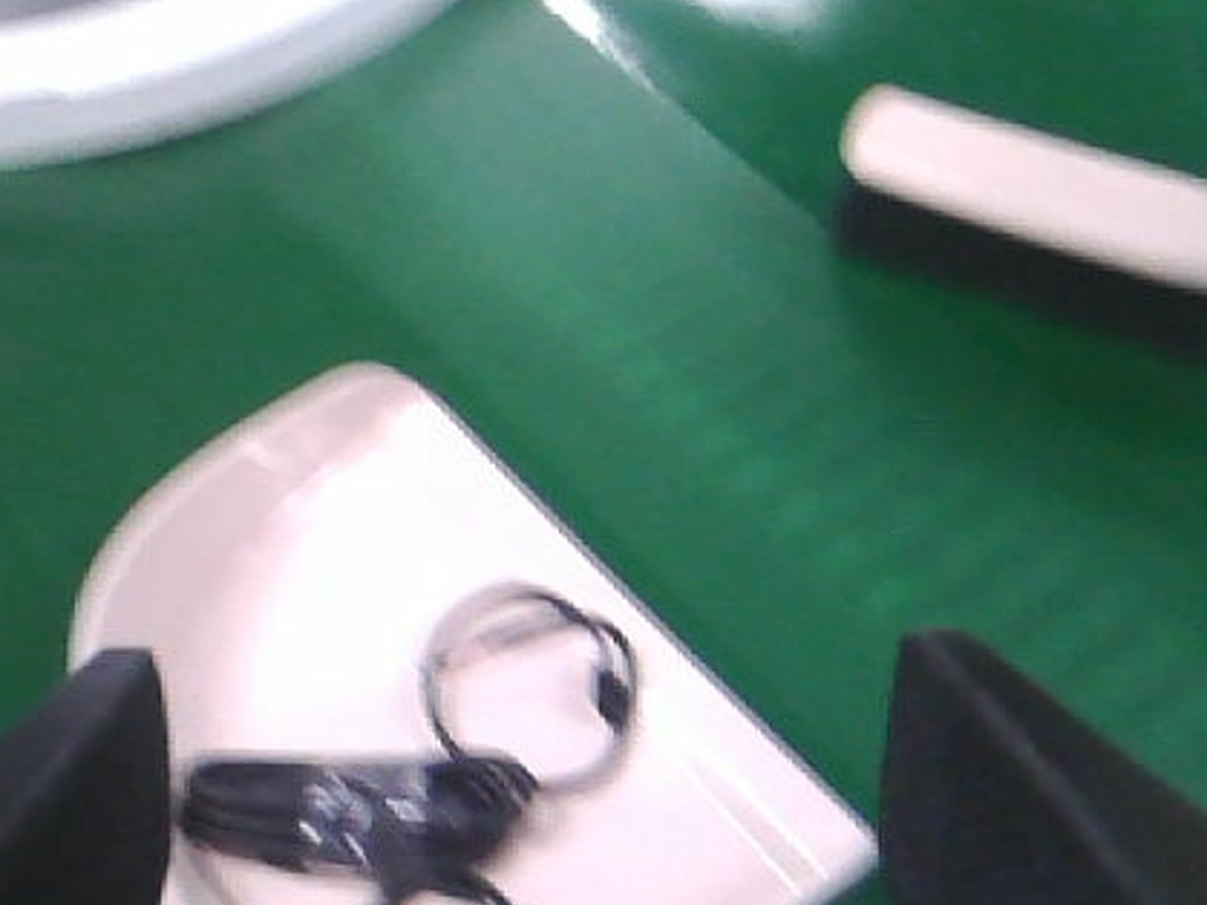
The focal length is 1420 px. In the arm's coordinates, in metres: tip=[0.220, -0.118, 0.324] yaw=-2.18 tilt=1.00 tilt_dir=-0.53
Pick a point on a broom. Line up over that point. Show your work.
Broom: at (1142, 226)
Spot straight below the gripper: below the picture
Offset right in the picture ~ 0.179 m
Offset up in the picture ~ 0.265 m
Picture right, in the arm's axes = (cos(yaw), sin(yaw)) = (cos(-2.18), sin(-2.18)) = (-0.572, -0.820)
Picture up, in the arm's axes = (-sin(yaw), cos(yaw)) = (0.820, -0.572)
Move = offset right * picture right + offset up * picture up = 0.179 * (-0.572, -0.820) + 0.265 * (0.820, -0.572) = (0.115, -0.298) m
Goal = tip + move = (0.220, -0.118) + (0.115, -0.298) = (0.335, -0.416) m
Distance to move = sqrt(0.115**2 + (-0.298)**2) = 0.319 m
Lined up before the move (within 0.02 m)? 0.319 >= 0.02, so no
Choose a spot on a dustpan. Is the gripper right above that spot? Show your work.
Dustpan: at (338, 586)
Spot straight below the gripper: below the picture
Offset right in the picture ~ -0.092 m
Offset up in the picture ~ 0.171 m
Picture right, in the arm's axes = (cos(yaw), sin(yaw)) = (cos(-2.18), sin(-2.18)) = (-0.572, -0.820)
Picture up, in the arm's axes = (-sin(yaw), cos(yaw)) = (0.820, -0.572)
Move = offset right * picture right + offset up * picture up = -0.092 * (-0.572, -0.820) + 0.171 * (0.820, -0.572) = (0.193, -0.022) m
Goal = tip + move = (0.220, -0.118) + (0.193, -0.022) = (0.413, -0.140) m
Distance to move = sqrt(0.193**2 + (-0.022)**2) = 0.194 m
Lined up (within 0.02 m)? 0.194 >= 0.02, so no
